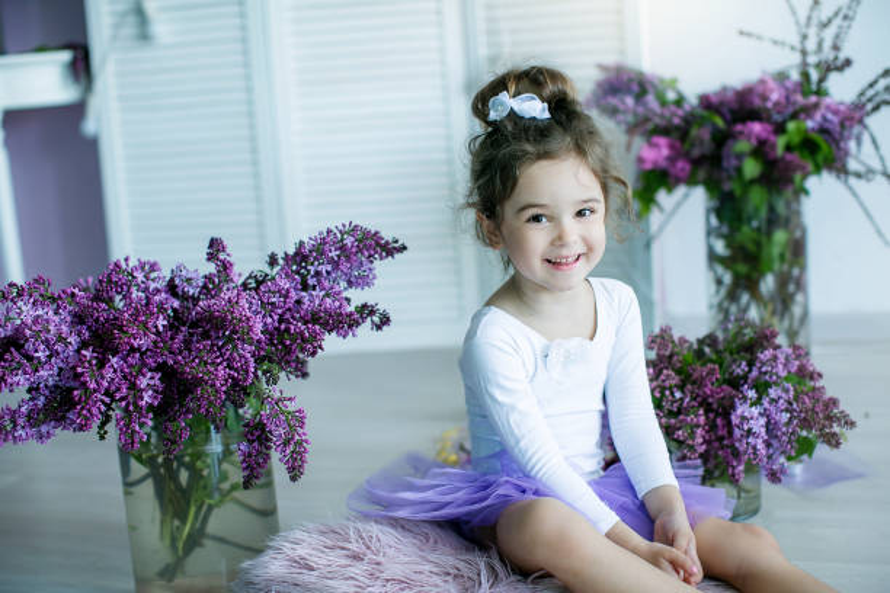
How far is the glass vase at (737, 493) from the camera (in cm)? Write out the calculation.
Endpoints: (710, 486), (758, 469)
Actual span ≈ 8.5 cm
Span in the image = √((758 - 710)² + (486 - 469)²) = 51 px
Focal length ≈ 900 px
Distance = focal length · actual span / span in the image = 900 · 8.5 / 51 = 150.0 cm
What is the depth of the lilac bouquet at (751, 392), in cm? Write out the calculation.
Endpoints: (658, 420), (854, 421)
Actual span ≈ 30.6 cm
Span in the image = √((854 - 658)² + (421 - 420)²) = 196 px
Distance = focal length · actual span / span in the image = 900 · 30.6 / 196 = 140.5 cm
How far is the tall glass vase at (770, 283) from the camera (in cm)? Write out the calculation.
Endpoints: (787, 192), (791, 344)
Actual span ≈ 36.2 cm
Span in the image = √((791 - 787)² + (344 - 192)²) = 152 px
Distance = focal length · actual span / span in the image = 900 · 36.2 / 152 = 214.3 cm
